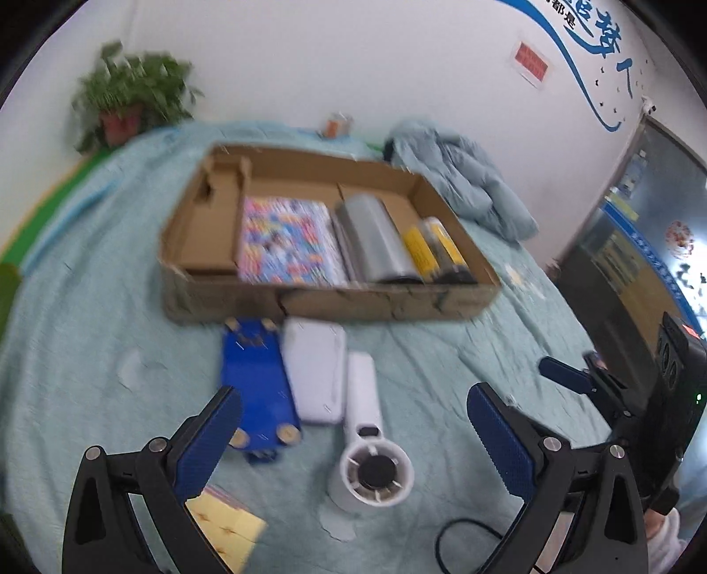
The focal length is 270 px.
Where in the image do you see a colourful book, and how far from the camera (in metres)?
(288, 239), 0.345 metres

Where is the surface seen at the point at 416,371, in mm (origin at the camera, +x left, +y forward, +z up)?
(-76, 321, -80)

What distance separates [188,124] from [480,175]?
2.853 feet

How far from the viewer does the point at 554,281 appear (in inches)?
83.21

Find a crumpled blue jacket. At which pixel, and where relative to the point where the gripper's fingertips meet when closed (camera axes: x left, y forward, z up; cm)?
(468, 184), offset (-30.8, 50.2, 36.1)

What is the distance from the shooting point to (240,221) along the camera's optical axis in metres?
0.310

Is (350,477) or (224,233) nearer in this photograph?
(350,477)

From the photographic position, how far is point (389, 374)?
0.308 m

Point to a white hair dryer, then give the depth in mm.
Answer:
(367, 446), 200 mm

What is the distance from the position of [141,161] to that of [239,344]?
0.532 meters

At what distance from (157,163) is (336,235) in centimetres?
49.4

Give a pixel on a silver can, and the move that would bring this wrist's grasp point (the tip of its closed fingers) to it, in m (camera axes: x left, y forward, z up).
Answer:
(376, 238), offset (-0.028, 0.200, 0.119)

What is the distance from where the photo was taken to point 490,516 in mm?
210

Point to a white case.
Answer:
(315, 370)

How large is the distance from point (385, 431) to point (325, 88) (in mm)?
1056

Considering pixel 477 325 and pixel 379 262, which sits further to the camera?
pixel 477 325

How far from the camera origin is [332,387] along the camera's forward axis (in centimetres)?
25.4

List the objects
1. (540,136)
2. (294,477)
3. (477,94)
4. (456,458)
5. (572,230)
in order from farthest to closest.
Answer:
(572,230) > (540,136) > (477,94) > (456,458) > (294,477)

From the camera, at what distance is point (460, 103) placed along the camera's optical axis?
0.877 meters

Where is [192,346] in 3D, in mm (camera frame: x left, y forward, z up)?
(173, 253, -44)

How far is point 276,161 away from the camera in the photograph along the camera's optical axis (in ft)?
1.539

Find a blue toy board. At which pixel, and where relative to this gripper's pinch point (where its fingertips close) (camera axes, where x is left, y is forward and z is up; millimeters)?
(258,379), offset (84, 94, -31)

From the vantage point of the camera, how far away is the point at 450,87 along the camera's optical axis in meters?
0.811
